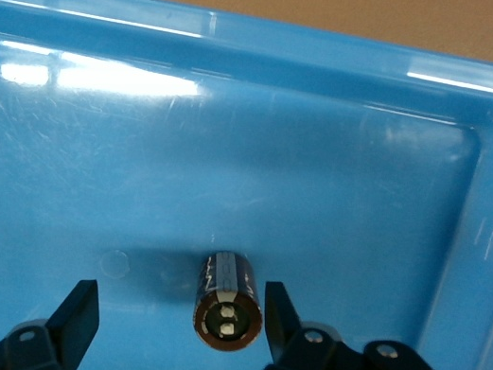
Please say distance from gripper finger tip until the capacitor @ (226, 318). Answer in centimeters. 2.5
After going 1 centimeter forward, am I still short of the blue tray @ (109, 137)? Yes
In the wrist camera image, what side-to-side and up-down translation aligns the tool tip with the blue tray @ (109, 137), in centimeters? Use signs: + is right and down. -3.8, -7.7
